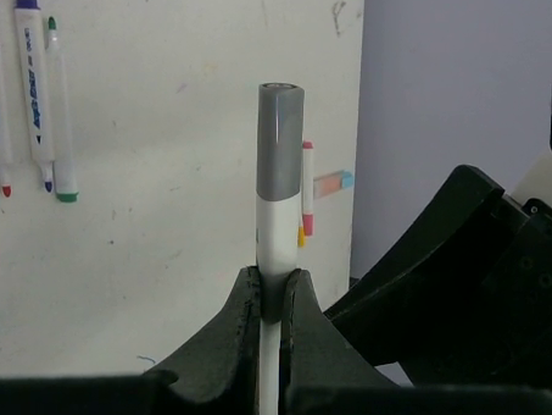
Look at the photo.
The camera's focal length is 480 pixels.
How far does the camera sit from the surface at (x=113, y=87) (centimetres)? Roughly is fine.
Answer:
Approximately 33 centimetres.
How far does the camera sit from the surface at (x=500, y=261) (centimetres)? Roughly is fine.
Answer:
Approximately 18 centimetres.
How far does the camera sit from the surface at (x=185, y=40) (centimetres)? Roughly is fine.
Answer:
Approximately 38 centimetres.
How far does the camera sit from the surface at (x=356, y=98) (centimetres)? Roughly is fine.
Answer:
Approximately 70 centimetres.
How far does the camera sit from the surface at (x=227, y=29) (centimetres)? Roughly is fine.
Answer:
Approximately 42 centimetres.
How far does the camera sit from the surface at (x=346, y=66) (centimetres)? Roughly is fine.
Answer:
Approximately 65 centimetres.
